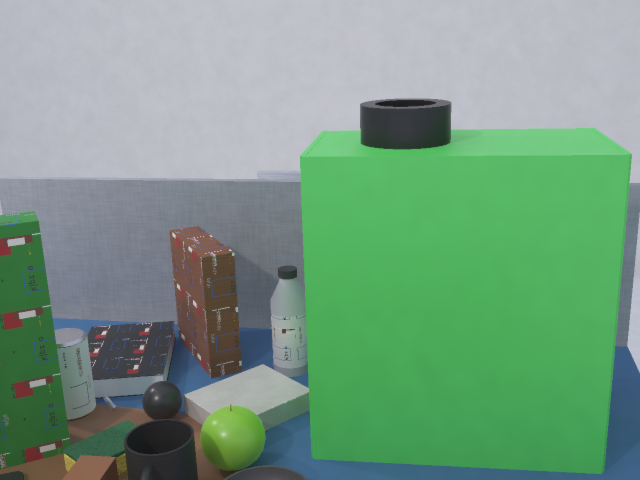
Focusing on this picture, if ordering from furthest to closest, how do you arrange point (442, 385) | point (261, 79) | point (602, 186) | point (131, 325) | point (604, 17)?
point (261, 79) > point (604, 17) > point (131, 325) > point (442, 385) > point (602, 186)

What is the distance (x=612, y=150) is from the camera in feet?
2.772

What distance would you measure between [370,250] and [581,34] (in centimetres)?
337.5

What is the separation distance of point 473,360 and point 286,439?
29.0cm

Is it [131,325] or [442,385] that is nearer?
[442,385]

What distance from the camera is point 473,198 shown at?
33.61 inches

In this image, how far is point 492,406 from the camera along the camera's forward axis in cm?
92.4

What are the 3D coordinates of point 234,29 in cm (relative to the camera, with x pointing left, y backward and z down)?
(47.0, -413.1, -115.7)

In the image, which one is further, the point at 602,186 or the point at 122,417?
the point at 122,417

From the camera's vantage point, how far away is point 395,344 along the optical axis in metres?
0.918

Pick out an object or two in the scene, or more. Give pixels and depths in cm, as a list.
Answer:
- ball (162, 400): 105.8 cm
- box (253, 394): 109.0 cm

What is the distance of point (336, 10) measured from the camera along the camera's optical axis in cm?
400.7

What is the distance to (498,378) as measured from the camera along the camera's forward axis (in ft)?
2.994

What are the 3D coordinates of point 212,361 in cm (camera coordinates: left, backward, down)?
(17.2, -120.3, 19.5)

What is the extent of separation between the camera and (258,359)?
1273mm

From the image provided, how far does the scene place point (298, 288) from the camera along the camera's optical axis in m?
1.186

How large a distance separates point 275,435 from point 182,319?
1.179 ft

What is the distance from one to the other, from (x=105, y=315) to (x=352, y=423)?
74.2 cm
